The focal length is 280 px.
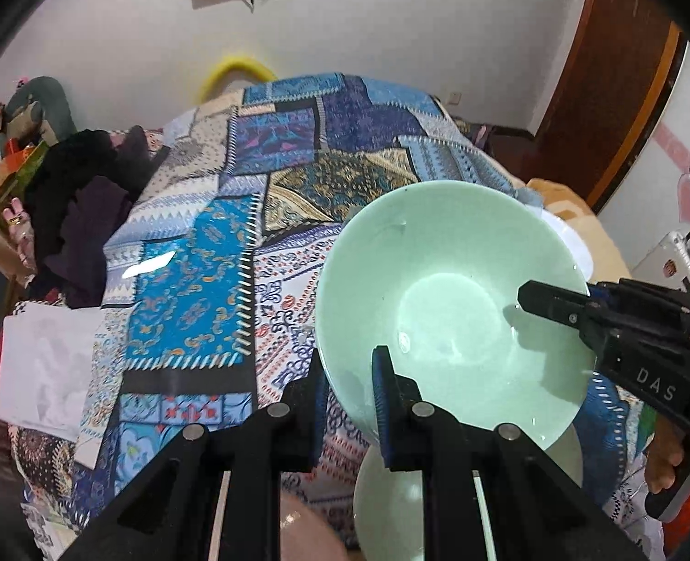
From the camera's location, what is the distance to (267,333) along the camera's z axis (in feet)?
0.855

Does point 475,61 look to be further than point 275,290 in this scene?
Yes

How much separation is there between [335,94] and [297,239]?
17.82 inches

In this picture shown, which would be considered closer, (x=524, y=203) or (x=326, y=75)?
(x=524, y=203)

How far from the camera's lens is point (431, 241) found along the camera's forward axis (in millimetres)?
152

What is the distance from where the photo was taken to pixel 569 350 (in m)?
0.114

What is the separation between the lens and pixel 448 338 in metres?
0.148

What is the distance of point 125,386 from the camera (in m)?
0.210

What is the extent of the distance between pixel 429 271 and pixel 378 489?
150 mm

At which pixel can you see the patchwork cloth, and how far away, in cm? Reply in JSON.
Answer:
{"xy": [191, 291], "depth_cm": 28.5}

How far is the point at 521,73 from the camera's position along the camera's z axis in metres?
1.251

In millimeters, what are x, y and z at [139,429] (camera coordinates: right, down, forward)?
(-195, 138, 185)

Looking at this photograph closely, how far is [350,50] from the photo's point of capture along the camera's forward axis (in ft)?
3.428

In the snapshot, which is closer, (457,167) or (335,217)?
(335,217)

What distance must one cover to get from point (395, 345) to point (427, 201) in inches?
3.05

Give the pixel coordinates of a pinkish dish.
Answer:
(306, 549)

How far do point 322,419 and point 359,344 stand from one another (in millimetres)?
49

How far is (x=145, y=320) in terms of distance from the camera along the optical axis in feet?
0.849

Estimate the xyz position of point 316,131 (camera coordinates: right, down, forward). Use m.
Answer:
(-0.060, -0.302, 0.515)
